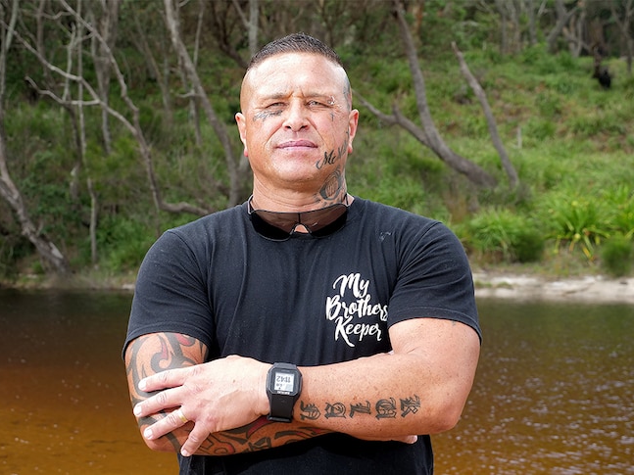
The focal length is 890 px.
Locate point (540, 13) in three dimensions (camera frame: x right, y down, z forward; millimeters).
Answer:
(7082, -7115, 28483)

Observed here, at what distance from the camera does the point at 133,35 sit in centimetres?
1907

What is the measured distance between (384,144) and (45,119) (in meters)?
6.11

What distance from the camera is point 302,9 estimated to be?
55.0ft

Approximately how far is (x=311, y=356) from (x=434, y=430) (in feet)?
0.96

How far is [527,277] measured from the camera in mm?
12200

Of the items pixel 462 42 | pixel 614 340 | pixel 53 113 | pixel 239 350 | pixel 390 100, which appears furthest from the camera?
pixel 462 42

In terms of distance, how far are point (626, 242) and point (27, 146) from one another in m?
9.48

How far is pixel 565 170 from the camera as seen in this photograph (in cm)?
1589

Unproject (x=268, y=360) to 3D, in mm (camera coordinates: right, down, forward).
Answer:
(-101, 259, 1878)

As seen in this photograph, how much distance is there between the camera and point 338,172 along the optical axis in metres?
2.07

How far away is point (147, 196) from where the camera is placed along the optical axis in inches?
571

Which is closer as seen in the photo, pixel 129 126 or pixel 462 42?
pixel 129 126

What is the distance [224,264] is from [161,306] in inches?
6.4

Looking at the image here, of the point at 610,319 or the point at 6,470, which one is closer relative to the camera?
the point at 6,470

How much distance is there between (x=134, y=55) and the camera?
20627mm

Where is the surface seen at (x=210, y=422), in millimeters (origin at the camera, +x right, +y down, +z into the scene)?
(-208, 361, 1739)

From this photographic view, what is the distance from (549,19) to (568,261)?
77.0 ft

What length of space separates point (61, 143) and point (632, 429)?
458 inches

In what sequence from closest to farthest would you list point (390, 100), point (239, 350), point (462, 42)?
point (239, 350) → point (390, 100) → point (462, 42)

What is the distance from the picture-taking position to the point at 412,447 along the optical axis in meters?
1.89

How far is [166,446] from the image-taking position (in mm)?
1831

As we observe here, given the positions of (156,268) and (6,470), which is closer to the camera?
(156,268)
